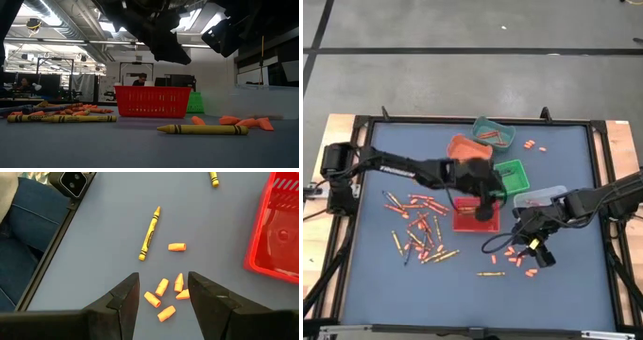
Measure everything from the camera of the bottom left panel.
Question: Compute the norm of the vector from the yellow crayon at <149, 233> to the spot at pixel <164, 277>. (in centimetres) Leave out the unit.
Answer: 6.9

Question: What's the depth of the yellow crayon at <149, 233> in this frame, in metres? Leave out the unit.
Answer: 0.230

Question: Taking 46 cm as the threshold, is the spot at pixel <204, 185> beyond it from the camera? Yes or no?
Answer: No.

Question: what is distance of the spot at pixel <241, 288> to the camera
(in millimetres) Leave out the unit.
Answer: 192

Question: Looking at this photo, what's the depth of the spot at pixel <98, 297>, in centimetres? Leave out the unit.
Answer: 22.8

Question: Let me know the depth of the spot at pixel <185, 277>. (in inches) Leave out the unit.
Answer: 8.3

